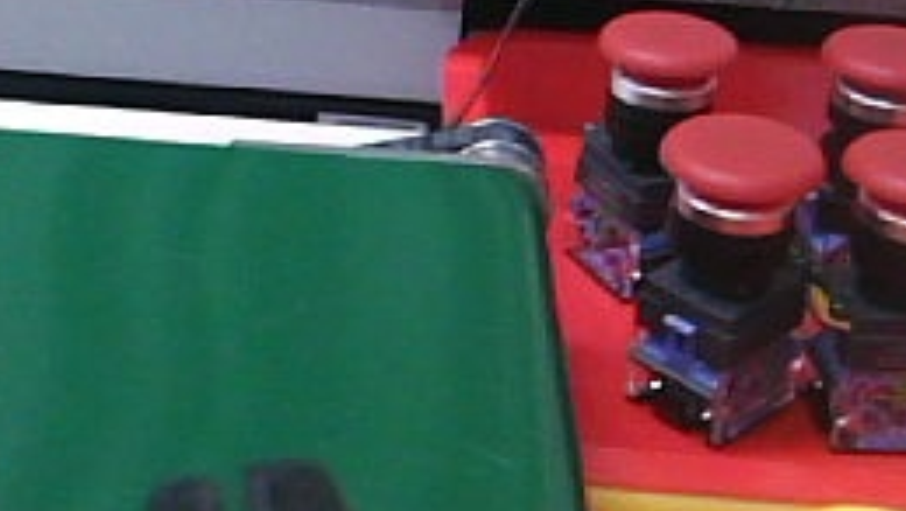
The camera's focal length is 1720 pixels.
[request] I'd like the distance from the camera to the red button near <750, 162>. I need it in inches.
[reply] 16.1 inches
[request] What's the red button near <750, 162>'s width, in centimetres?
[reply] 3.7 centimetres
